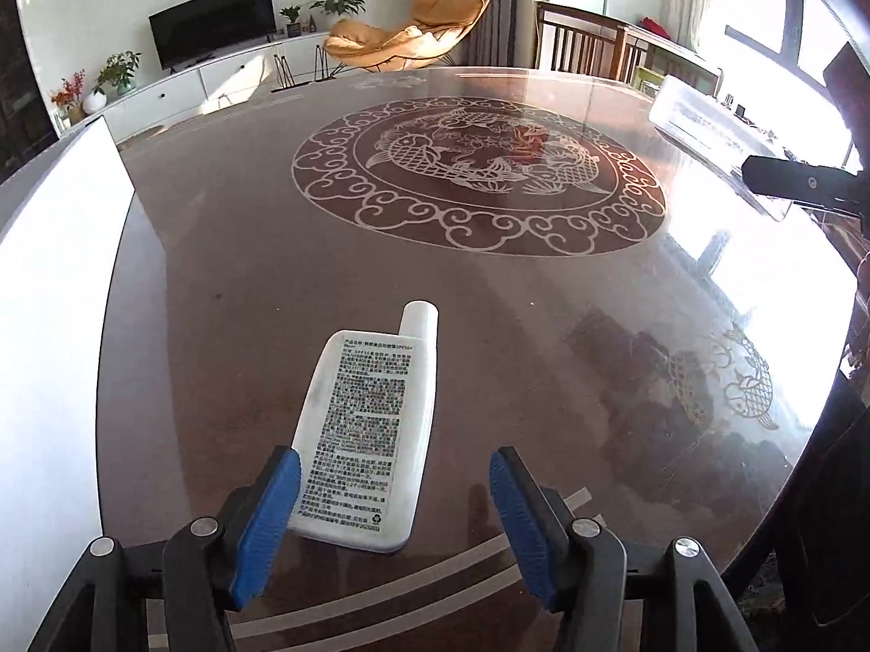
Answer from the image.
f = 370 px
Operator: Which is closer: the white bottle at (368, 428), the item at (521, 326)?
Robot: the white bottle
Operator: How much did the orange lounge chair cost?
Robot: The photo can't show what the chair cost.
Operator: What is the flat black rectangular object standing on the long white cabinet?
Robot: A television
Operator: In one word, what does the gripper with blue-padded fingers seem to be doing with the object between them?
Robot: Grasping
